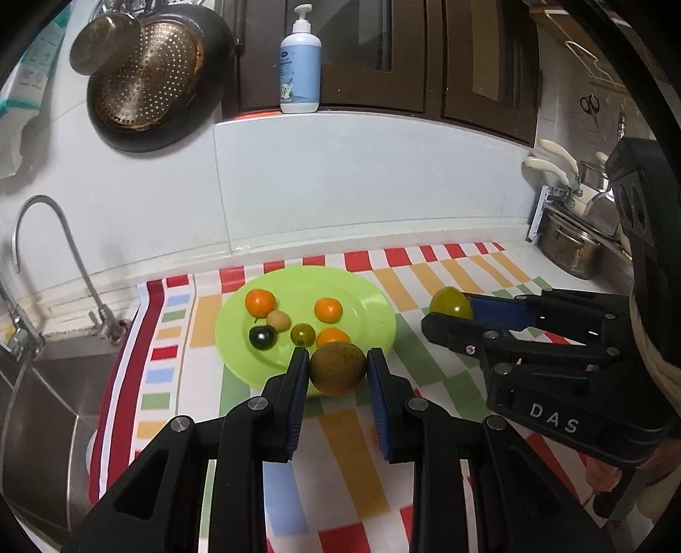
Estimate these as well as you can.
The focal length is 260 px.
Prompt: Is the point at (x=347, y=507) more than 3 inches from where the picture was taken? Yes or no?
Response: yes

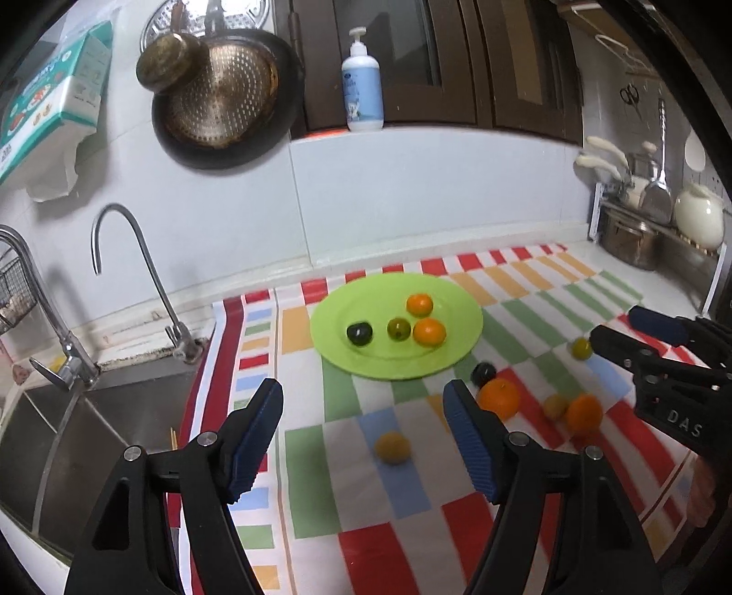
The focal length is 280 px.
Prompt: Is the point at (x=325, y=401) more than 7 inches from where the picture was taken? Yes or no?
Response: yes

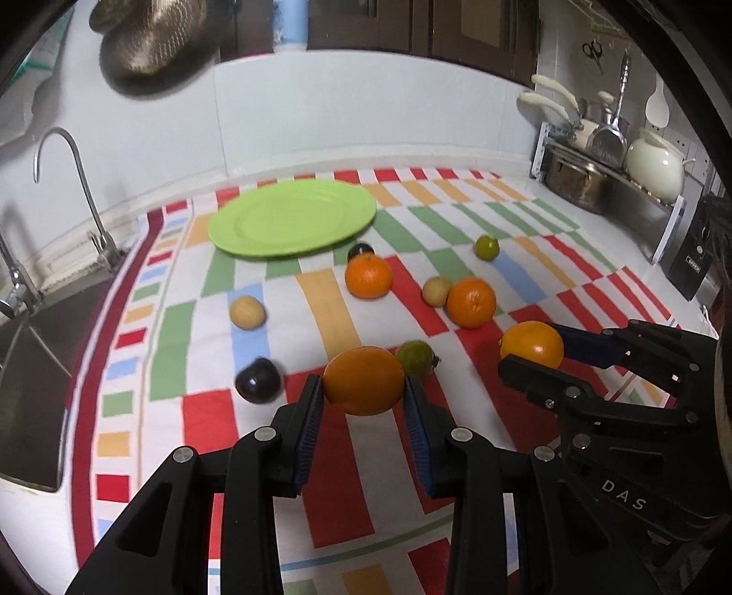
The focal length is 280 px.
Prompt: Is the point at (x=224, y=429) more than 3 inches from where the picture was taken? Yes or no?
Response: yes

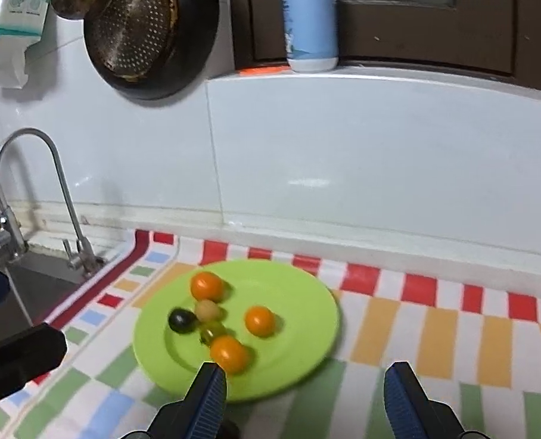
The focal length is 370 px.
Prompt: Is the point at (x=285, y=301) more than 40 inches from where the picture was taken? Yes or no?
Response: no

